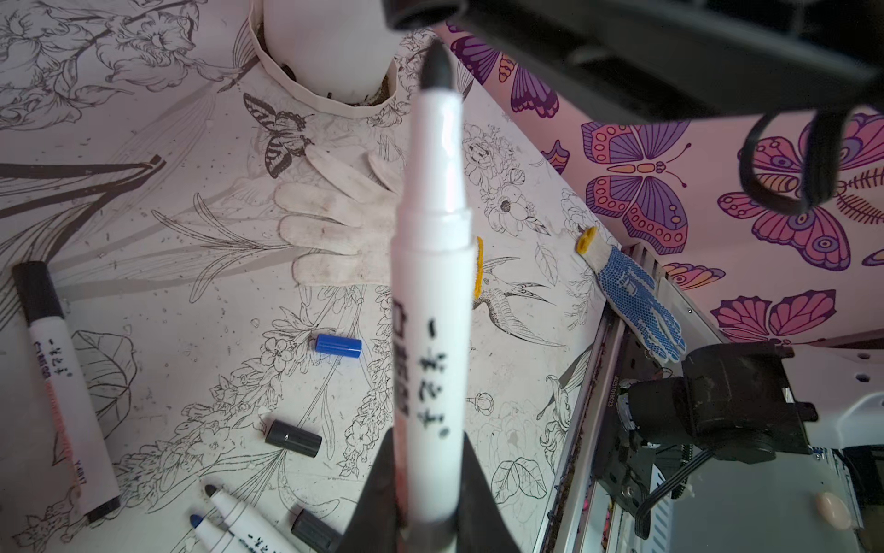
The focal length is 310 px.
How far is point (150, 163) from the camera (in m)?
0.23
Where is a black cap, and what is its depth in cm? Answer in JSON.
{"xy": [287, 436], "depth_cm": 20.2}
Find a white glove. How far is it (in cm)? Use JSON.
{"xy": [360, 208], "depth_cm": 30.4}
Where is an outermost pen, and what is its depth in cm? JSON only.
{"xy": [437, 164], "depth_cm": 4.4}
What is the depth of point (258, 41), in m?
0.32
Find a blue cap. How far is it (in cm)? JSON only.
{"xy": [329, 344], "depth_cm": 23.3}
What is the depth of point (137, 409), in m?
0.18
